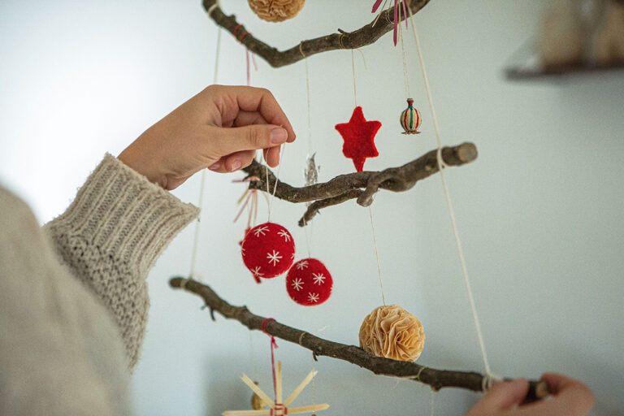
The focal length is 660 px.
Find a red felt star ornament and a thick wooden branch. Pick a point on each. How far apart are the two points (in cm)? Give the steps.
Red felt star ornament: at (358, 138), depth ≈ 70.9 cm
Thick wooden branch: at (344, 348), depth ≈ 65.3 cm
Offset across the image ≈ 21.6 cm
Depth offset = 70.9 - 65.3 = 5.6 cm
Distance = √(offset across the image² + depth offset²) = √(21.6² + 5.6²) = 22.3 cm
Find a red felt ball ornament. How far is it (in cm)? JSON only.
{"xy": [268, 250], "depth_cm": 69.4}
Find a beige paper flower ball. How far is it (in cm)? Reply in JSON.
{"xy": [392, 334], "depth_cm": 65.8}
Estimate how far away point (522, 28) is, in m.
0.965
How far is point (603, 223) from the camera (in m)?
0.883
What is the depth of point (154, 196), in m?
0.607
